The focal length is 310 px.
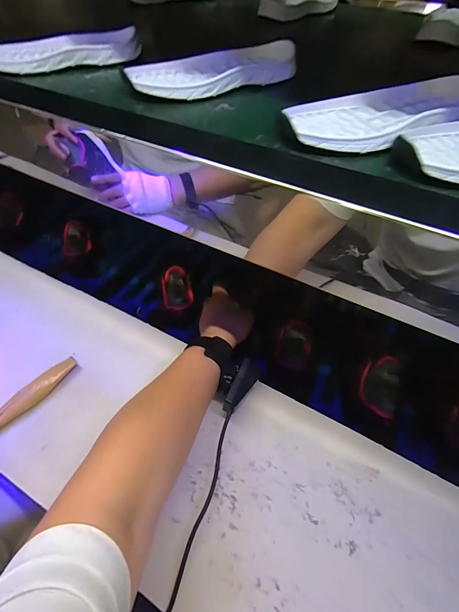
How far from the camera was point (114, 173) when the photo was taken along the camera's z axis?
618 mm

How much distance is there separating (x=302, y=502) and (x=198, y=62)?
53.4cm

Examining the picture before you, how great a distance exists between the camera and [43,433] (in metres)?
0.421

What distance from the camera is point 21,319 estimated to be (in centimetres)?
55.4

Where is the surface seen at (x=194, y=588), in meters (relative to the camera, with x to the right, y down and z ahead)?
(-0.036, 0.290, 0.324)

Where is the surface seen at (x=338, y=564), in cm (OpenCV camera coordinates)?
(11.8, 28.0, 34.0)

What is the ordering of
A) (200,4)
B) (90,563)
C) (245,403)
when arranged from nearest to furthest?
(90,563), (245,403), (200,4)

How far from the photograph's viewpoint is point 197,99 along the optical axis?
0.333 metres

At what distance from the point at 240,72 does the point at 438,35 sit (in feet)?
1.132

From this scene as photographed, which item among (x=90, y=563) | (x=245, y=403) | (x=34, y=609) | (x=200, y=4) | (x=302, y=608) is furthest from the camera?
(x=200, y=4)

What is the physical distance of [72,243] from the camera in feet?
2.110

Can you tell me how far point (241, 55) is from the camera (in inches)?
15.15

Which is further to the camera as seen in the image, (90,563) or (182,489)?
(182,489)

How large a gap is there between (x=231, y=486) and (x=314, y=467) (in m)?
0.106

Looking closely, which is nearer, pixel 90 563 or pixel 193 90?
pixel 90 563

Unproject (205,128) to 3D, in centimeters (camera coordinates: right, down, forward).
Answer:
(-2.3, -16.9, 30.0)

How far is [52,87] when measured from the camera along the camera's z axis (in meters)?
0.370

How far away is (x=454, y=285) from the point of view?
0.634m

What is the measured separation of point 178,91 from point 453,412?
543 millimetres

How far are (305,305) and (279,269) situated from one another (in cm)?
9.9

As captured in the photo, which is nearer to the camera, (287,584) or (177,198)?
(287,584)

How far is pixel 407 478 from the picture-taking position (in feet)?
1.270

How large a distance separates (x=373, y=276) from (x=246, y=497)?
1.883 feet
